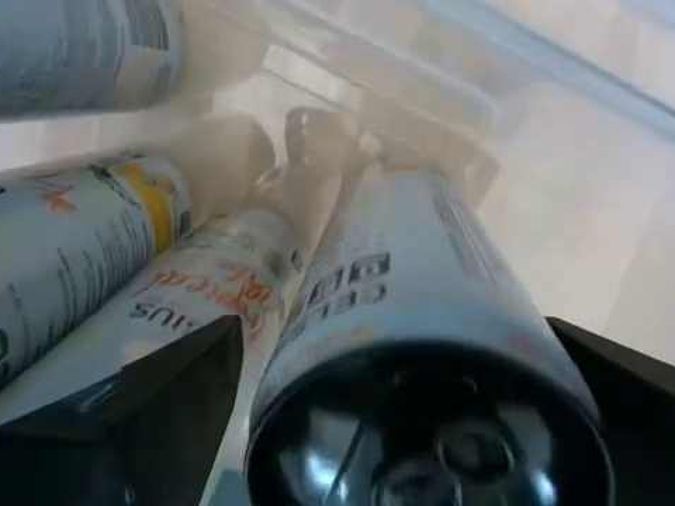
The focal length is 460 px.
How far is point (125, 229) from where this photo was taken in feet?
0.49

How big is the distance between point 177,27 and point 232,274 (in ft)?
0.37

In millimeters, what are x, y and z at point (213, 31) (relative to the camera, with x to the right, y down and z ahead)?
(-54, -95, 195)

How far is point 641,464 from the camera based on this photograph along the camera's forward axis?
2.76 inches

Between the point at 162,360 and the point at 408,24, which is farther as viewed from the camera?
the point at 408,24

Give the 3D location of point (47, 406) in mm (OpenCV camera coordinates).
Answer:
(-42, 22, 64)

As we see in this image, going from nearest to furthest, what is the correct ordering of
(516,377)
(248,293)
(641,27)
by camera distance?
(516,377) → (248,293) → (641,27)

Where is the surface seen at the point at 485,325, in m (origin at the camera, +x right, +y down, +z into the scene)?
(0.021, 0.010, 0.066)

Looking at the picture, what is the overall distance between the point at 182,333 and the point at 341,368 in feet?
0.22

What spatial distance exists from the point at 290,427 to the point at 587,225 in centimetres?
19.7

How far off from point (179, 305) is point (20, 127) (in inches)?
6.25

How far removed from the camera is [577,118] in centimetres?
19.9

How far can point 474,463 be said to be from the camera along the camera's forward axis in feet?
0.21

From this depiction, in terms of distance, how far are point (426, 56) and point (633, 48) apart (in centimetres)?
8.4

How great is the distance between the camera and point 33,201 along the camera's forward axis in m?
0.12

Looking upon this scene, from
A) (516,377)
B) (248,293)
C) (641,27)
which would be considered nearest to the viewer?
(516,377)

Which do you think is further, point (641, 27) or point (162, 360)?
point (641, 27)

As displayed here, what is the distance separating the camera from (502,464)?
0.06 metres

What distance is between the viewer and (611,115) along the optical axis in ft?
0.65

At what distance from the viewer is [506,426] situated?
6.3 centimetres

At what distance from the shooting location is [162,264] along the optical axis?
0.15 m

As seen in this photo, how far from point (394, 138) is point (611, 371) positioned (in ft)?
0.49

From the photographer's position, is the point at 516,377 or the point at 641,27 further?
the point at 641,27
